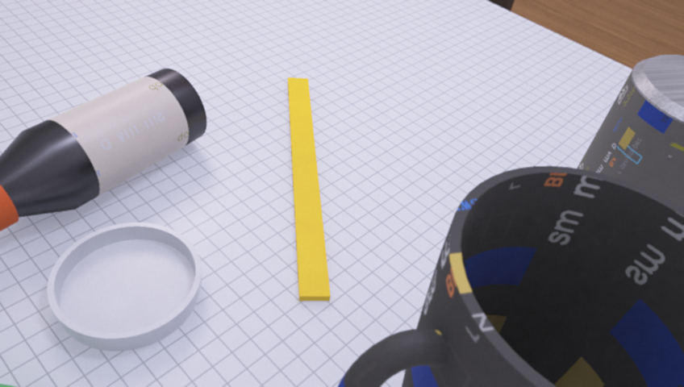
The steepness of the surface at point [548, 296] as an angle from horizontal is 86°.
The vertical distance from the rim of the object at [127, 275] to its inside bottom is 0.010m.
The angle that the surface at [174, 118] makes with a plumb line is 28°.
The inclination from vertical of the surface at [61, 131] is 81°.
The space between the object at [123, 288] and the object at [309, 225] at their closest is 0.049m.
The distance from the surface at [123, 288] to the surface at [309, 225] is 0.103m.
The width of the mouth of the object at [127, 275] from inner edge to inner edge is 0.063m.
